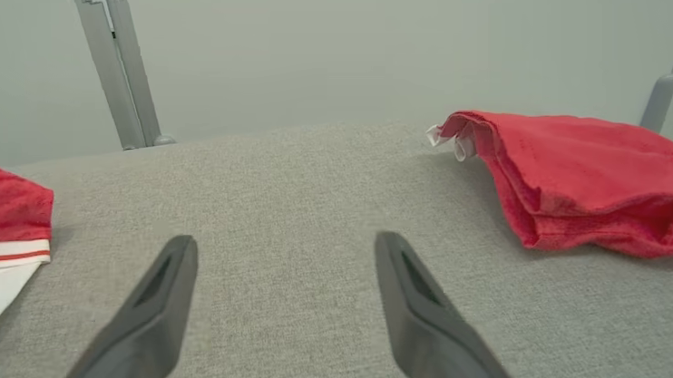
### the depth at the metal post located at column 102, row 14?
636 millimeters

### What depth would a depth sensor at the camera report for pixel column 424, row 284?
94 millimeters

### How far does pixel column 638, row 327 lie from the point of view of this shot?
239 millimeters

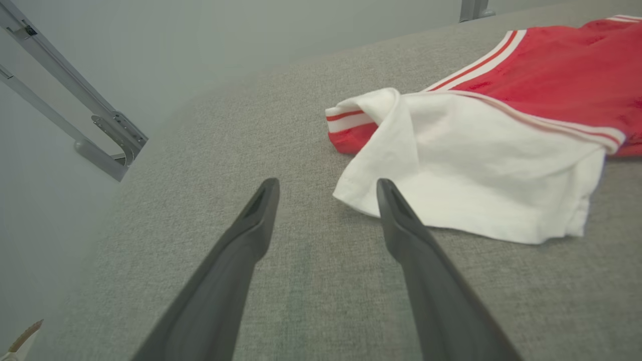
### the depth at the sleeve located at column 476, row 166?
133 millimeters

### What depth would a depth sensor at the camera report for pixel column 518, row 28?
238 millimeters

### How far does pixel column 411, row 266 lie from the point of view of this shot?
74 millimeters

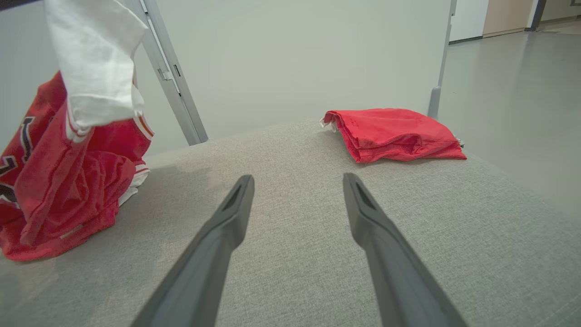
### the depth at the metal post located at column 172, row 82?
699 millimeters

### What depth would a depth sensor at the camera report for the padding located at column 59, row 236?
242 millimeters

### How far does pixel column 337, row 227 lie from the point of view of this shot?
239 millimeters

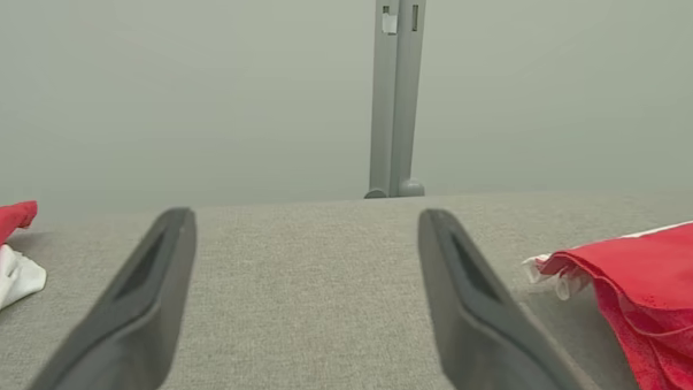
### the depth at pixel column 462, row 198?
535 millimeters

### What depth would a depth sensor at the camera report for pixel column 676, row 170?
950 millimeters

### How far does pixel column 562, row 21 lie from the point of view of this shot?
816 millimeters

